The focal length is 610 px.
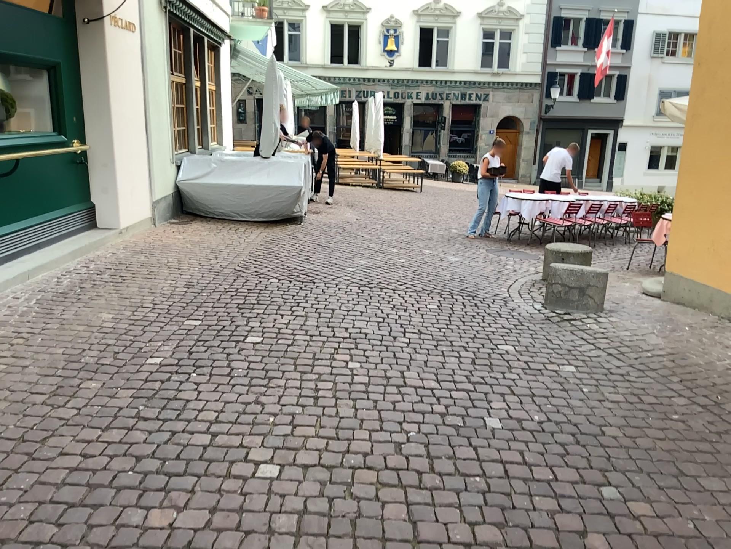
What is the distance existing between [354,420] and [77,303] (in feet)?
8.66

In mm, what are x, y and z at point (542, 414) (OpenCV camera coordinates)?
(932, 711, 3094)

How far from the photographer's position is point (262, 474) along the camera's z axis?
8.00 feet

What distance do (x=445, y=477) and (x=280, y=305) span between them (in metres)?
2.55

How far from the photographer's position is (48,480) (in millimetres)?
2348

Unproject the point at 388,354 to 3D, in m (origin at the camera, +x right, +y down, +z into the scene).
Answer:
(0.18, 0.50, 3.84)

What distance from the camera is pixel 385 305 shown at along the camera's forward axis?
4.92 meters

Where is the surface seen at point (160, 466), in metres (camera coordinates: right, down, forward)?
(-0.81, 0.78, 2.47)

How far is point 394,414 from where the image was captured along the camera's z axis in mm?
3018

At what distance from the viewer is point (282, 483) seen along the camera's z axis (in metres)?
2.39

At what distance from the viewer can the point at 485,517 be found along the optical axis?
7.35 feet

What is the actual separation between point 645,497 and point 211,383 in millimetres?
2138

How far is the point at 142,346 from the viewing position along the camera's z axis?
375 cm

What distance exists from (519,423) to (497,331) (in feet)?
4.87

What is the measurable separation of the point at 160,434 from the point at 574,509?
1.76 meters

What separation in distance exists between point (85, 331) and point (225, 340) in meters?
0.91

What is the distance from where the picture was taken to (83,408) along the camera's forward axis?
291 centimetres

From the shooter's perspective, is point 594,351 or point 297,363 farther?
point 594,351

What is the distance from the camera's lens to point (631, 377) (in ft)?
12.0
